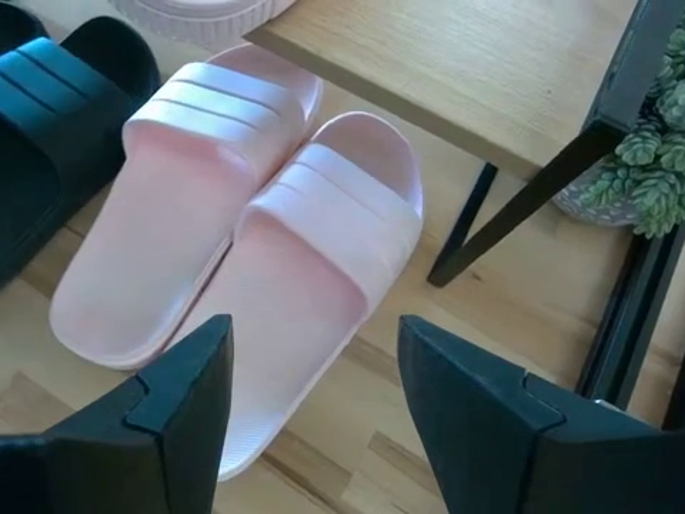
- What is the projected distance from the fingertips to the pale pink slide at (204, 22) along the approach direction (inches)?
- Around 3.7 in to go.
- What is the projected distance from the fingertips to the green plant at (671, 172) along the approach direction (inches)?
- Around 5.7 in to go.
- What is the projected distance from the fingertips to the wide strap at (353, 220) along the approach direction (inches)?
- Around 6.2 in to go.
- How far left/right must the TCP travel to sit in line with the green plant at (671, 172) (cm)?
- Maybe 19.0 cm to the right.
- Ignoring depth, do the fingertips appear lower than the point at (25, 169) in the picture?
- Yes.
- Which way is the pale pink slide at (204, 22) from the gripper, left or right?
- Left, that's it.
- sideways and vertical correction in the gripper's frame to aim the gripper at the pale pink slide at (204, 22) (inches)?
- Shift 1.6 in to the left and 3.0 in up.
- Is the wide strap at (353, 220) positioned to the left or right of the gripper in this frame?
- My answer: right.
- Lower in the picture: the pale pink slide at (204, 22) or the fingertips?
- The fingertips are lower in the picture.
